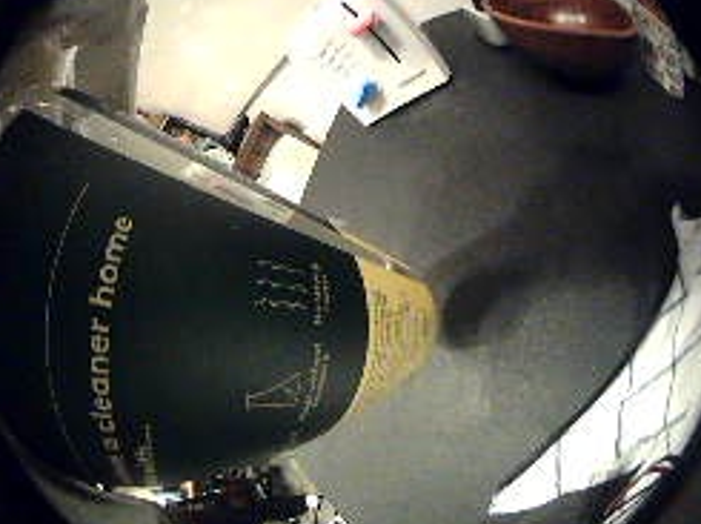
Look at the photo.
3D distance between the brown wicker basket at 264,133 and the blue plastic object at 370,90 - 90.1 cm
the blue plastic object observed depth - 25.3 cm
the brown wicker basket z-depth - 95.4 cm
